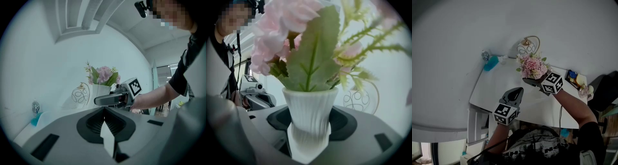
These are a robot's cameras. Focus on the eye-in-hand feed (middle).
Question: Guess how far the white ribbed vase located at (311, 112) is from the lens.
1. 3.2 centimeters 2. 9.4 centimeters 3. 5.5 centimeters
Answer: 3.

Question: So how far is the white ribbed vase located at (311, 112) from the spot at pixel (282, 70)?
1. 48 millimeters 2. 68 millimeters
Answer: 2.

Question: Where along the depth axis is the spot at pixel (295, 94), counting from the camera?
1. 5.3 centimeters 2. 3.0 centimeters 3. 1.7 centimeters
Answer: 1.

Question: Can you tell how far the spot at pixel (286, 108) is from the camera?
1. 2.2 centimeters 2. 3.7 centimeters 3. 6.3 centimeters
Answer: 3.

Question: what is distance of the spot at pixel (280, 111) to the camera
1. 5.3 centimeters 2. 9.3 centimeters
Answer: 1.

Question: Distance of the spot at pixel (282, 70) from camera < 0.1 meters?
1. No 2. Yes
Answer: 2.

